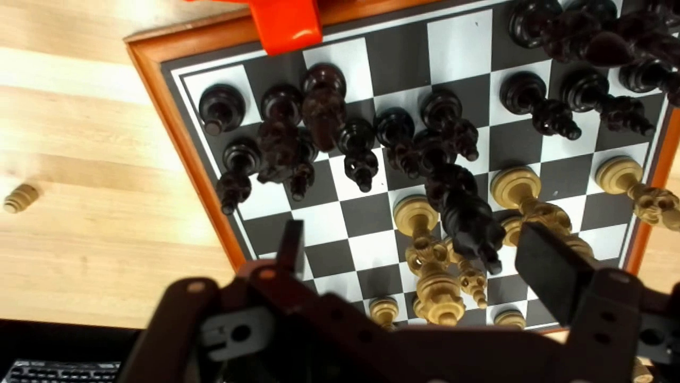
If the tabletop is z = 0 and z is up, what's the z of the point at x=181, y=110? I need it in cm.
2.0 cm
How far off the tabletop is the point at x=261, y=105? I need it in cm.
2.7 cm
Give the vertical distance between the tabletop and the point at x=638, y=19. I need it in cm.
6.9 cm
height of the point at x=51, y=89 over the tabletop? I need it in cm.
0.0 cm
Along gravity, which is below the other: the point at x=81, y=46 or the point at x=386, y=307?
The point at x=81, y=46
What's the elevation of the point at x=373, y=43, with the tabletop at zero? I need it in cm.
1.9 cm
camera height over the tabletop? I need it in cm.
27.3 cm
